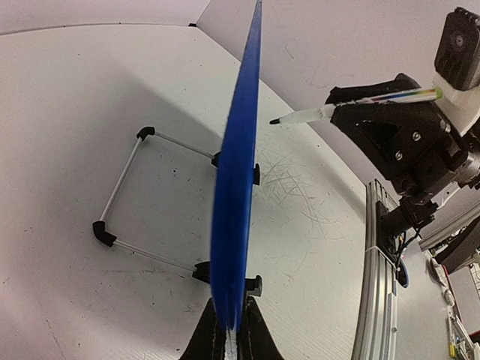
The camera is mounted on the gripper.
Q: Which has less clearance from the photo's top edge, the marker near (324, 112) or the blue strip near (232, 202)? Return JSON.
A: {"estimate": "the marker"}
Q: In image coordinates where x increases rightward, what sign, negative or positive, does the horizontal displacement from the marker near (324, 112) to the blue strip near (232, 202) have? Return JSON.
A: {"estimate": "negative"}
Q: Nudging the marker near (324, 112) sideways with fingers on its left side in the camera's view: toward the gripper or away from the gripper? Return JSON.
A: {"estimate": "away from the gripper"}
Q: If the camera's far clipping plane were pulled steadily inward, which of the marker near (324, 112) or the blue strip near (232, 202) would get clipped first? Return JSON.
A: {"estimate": "the marker"}
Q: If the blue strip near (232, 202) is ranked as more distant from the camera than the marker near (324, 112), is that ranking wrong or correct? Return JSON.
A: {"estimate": "wrong"}
